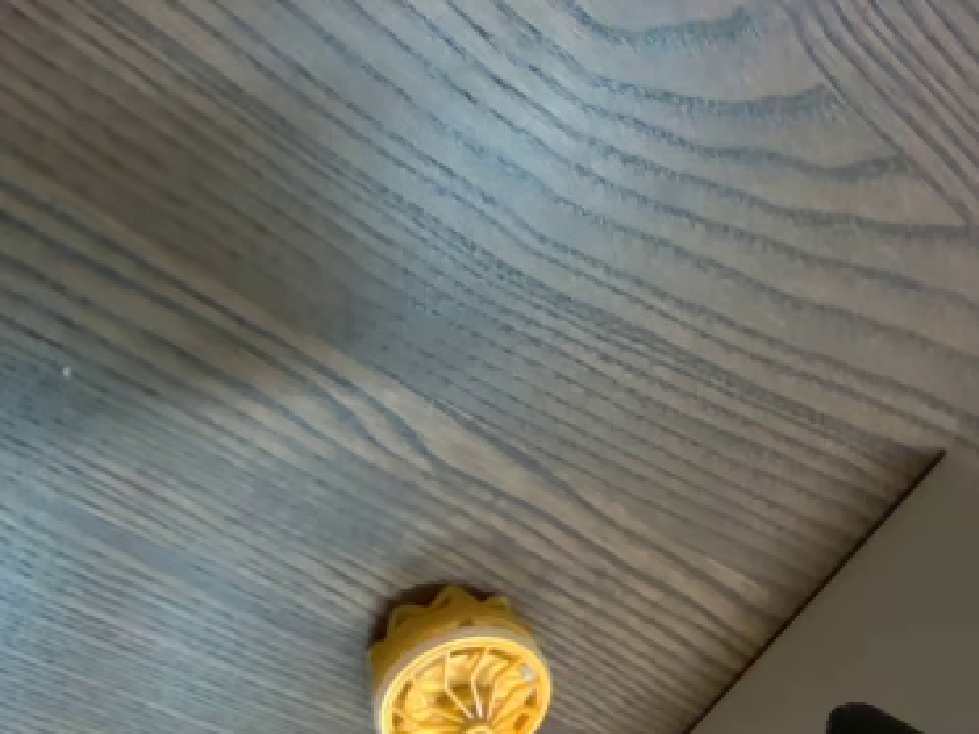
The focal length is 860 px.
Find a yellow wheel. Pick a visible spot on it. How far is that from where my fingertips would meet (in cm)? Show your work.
Where the fingertips would meet: pixel (397, 731), depth ≈ 9.5 cm
Yellow wheel: pixel (459, 661), depth ≈ 23.5 cm
Ahead = object depth - fingertip depth = 23.5 - 9.5 = 14.0 cm
Right of the fingertips ≈ 1.5 cm
Down from the fingertips ≈ 3.0 cm
Distance = √(ahead² + right² + down²) = √(14.0² + 1.5² + 3.0²) = 14.4 cm
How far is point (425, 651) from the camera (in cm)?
23.2
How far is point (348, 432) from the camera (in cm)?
22.7
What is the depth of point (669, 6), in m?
0.198
